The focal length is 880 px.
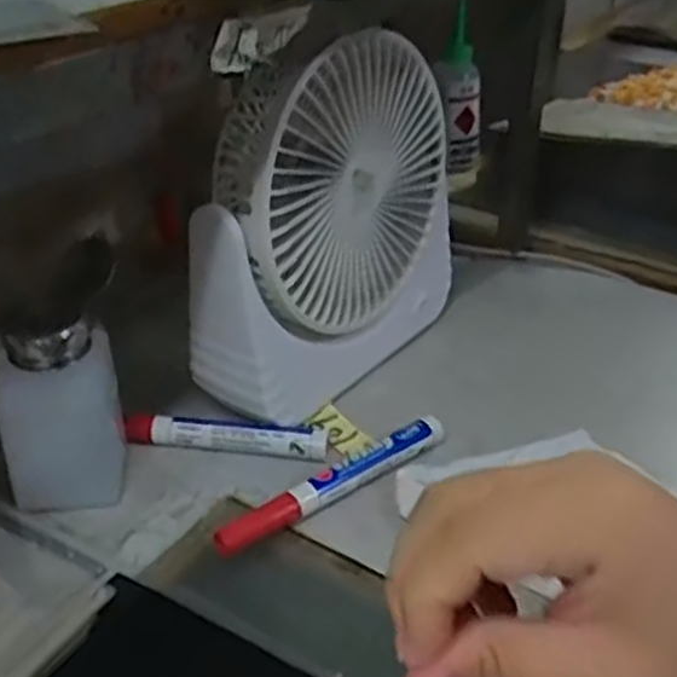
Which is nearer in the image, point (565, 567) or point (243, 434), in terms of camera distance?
point (565, 567)

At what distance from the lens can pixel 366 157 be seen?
0.49 metres

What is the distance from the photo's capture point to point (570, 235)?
0.74 metres

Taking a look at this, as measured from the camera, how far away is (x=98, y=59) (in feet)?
0.95

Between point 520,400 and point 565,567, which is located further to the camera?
point 520,400

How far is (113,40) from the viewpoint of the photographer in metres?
0.29

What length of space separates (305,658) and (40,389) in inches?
6.99

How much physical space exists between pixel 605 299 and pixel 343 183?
24.7 cm

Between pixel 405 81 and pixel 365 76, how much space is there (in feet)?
0.12

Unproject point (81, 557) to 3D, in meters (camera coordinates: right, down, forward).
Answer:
(-0.117, 0.100, 0.400)

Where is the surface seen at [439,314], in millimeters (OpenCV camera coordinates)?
(69, -16, 605)

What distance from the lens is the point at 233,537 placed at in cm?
41.9

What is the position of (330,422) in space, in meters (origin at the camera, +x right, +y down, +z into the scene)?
(-0.005, 0.049, 0.512)

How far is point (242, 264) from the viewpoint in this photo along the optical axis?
1.454 ft

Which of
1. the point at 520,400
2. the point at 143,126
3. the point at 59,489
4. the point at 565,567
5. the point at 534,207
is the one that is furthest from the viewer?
the point at 534,207

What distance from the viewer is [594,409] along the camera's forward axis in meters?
0.53

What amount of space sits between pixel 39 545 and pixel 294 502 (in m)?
0.12

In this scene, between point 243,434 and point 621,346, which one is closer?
point 243,434

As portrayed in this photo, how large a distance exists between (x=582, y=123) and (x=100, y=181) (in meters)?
0.43

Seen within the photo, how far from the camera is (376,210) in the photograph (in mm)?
505

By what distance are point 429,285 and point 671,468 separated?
186mm

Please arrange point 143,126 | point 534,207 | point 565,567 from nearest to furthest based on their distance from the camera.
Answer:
point 565,567, point 143,126, point 534,207

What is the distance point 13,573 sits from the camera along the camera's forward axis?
0.38m
